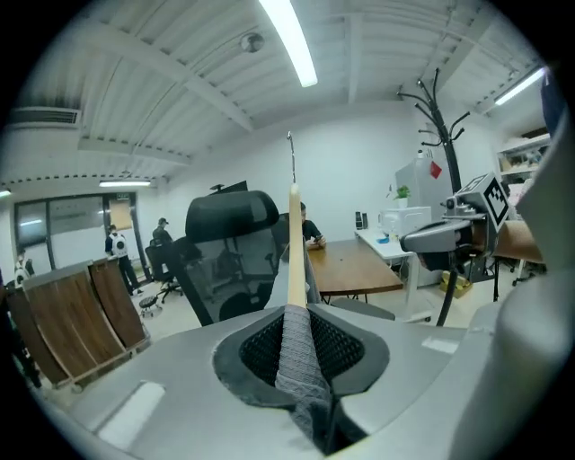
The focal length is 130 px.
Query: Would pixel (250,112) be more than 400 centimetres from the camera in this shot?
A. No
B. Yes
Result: A. No
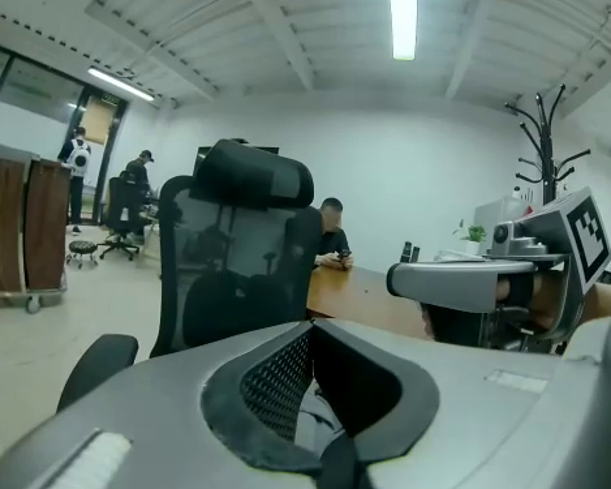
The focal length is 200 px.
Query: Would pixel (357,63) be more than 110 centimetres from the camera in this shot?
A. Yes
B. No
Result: A. Yes
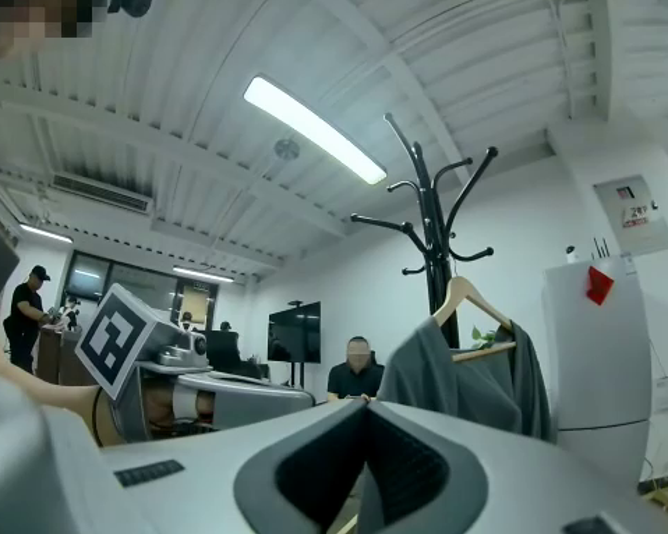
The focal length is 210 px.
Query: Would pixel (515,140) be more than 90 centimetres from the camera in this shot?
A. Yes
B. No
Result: A. Yes
